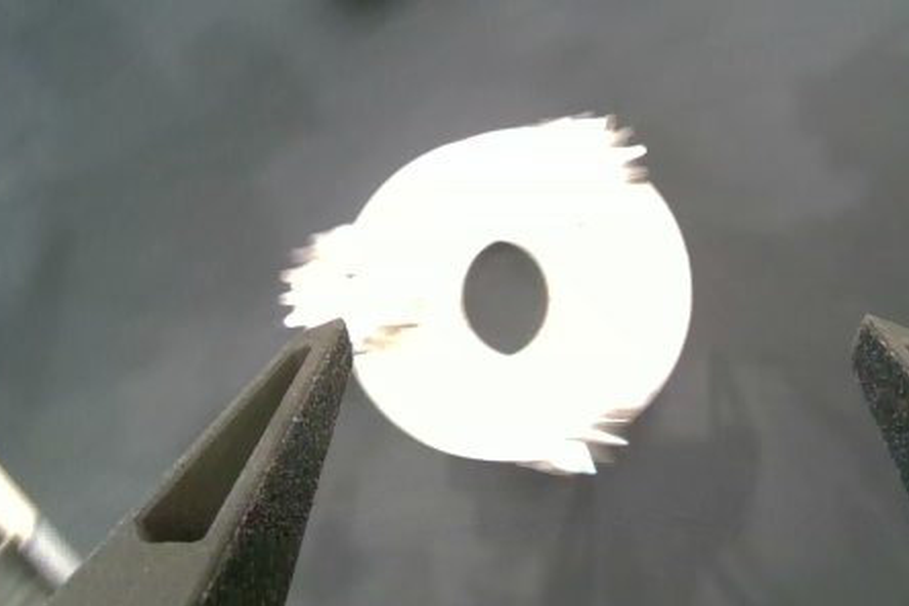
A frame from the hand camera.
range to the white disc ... 0.279 m
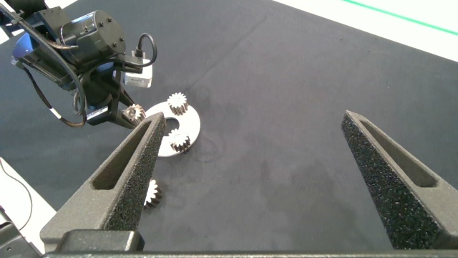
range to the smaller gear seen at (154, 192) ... 0.421 m
